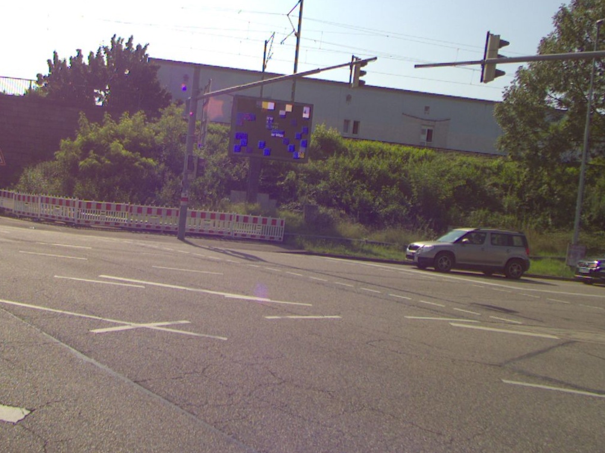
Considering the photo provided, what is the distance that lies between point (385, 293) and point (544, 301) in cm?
459

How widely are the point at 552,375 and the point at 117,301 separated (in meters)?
5.43

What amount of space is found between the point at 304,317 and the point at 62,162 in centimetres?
2241

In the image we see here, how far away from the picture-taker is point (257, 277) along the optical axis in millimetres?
13268

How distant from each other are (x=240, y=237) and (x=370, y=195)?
874 centimetres

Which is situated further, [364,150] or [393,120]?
[393,120]

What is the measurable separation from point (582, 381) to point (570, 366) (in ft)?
2.39

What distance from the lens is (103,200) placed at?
2611cm

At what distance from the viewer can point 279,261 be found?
17.8 metres

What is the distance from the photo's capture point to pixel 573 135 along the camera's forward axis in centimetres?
2709

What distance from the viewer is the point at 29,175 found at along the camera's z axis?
27.4 metres

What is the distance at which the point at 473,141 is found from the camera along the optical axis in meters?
69.0

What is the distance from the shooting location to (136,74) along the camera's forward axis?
51.2 metres

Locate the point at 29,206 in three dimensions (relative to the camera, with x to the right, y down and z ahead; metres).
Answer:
(-11.84, -0.81, 24.45)

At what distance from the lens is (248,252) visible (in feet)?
67.8

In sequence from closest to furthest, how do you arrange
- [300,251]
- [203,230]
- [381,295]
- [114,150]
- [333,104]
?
[381,295], [300,251], [203,230], [114,150], [333,104]

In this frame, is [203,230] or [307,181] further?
[307,181]

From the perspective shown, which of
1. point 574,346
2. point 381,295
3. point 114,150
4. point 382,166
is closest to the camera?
point 574,346

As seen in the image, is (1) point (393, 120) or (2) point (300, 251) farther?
(1) point (393, 120)

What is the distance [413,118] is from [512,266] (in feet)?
154

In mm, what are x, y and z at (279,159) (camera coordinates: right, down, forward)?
(-1135, -3136, 28965)

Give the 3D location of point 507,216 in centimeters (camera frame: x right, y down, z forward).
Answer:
(1056, -51, 3322)

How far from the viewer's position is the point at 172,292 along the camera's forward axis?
9609 mm
